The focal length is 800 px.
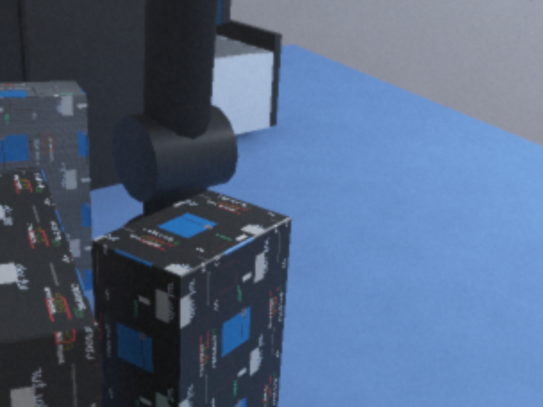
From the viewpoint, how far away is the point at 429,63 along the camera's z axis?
9.065 ft

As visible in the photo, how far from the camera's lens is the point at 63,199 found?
685mm

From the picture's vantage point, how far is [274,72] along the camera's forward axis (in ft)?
3.657

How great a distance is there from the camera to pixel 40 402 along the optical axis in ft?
0.875

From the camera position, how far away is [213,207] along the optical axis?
47.2cm

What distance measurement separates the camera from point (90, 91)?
0.896 m

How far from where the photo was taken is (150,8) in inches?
26.35

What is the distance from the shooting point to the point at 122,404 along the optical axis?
0.452m

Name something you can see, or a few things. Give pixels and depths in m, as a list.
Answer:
- box (184, 338): 0.410 m
